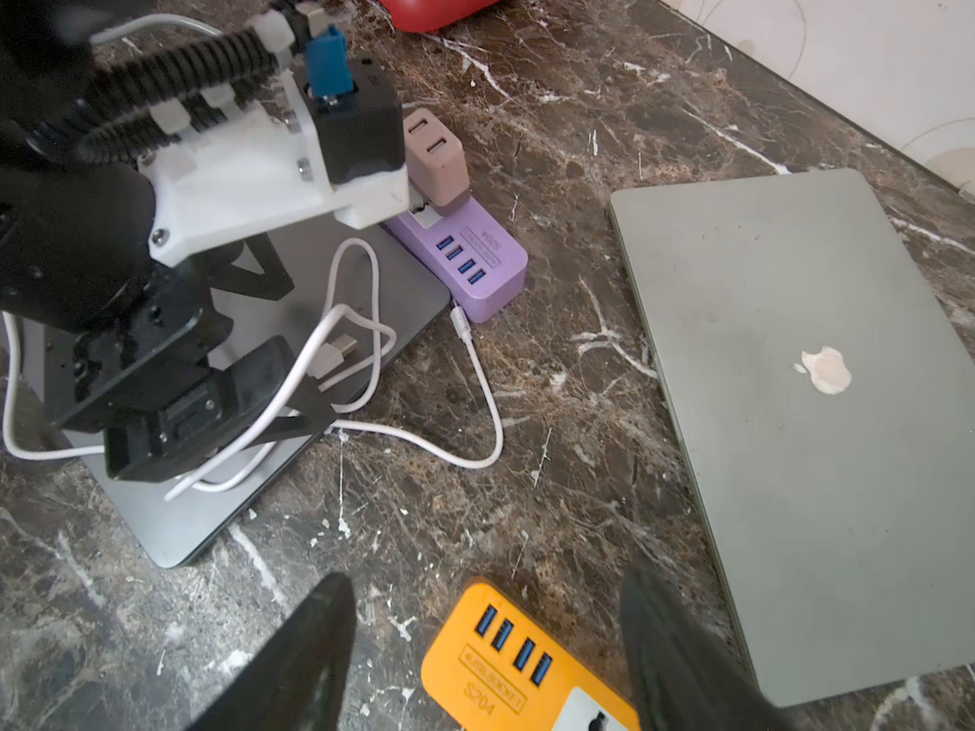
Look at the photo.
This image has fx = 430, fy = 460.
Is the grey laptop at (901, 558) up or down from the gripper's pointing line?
down
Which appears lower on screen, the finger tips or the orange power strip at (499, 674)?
the orange power strip at (499, 674)
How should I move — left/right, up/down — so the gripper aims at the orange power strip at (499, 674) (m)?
right 0.005 metres, down 0.122 metres
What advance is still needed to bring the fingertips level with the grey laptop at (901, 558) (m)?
0.102 metres
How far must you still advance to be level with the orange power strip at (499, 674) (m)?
0.049 metres
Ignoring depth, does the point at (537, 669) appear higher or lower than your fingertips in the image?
lower
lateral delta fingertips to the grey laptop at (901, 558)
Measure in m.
right 0.229 metres
